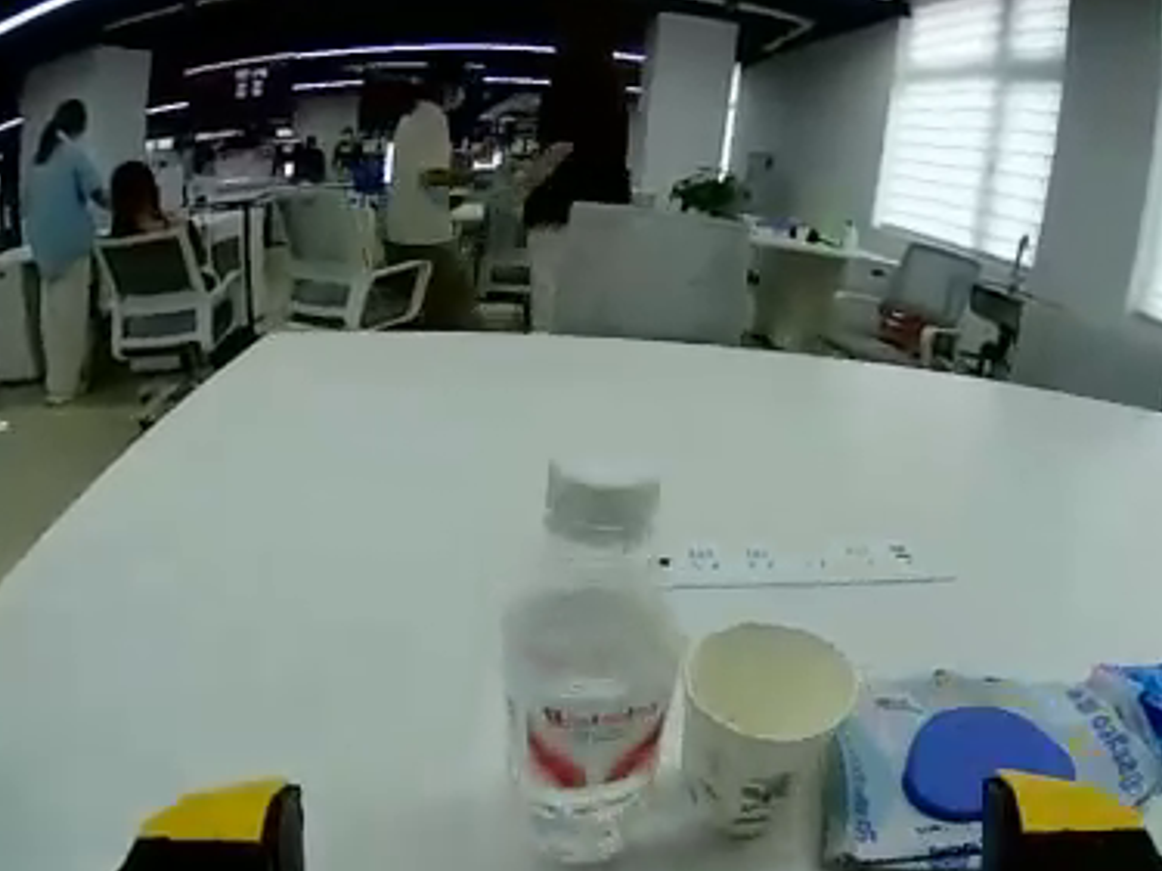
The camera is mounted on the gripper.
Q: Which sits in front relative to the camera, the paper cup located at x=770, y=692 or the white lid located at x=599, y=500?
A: I'd say the white lid.
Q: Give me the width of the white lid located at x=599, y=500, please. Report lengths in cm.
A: Looks like 2.1cm.
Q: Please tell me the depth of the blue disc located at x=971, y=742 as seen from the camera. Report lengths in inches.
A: 11.9in or so.
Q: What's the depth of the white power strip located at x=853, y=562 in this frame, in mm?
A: Around 477mm.
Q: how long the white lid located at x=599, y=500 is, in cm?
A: I'd guess 2.9cm.
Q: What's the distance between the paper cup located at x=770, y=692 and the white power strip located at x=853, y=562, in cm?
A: The distance is about 24.4cm.
